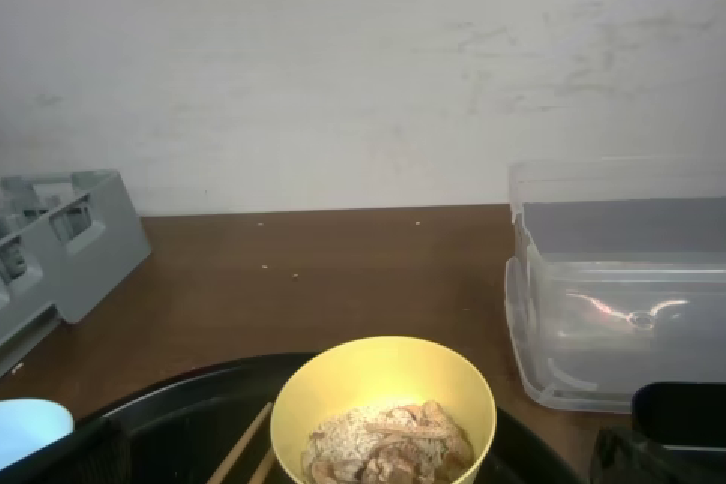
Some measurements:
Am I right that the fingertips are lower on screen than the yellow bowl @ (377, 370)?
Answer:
Yes.
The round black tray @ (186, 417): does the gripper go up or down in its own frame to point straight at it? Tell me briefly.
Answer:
It's down in the gripper's frame.
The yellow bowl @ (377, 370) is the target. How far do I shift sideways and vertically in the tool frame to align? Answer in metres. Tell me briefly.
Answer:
Move 0.011 metres right and 0.110 metres down.
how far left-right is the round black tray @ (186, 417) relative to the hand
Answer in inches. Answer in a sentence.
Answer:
I need to move sideways to line up with the round black tray @ (186, 417), and the move is 4.8 inches left.
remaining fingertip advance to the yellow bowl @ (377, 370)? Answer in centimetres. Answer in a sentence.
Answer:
Projected onto the approach axis, the distance from the fingertips to the yellow bowl @ (377, 370) comes to 17.3 centimetres.
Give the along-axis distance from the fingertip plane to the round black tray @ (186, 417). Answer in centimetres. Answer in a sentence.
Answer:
Moving straight along its axis, the tool tip reaches the level of the round black tray @ (186, 417) after 19.4 centimetres.
